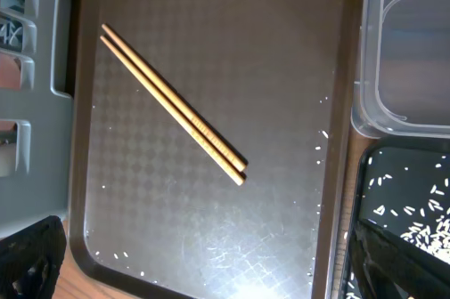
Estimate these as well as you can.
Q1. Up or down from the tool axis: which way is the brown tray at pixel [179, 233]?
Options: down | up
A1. down

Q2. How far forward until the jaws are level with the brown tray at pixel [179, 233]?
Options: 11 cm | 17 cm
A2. 17 cm

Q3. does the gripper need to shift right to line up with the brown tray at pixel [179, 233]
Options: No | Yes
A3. No

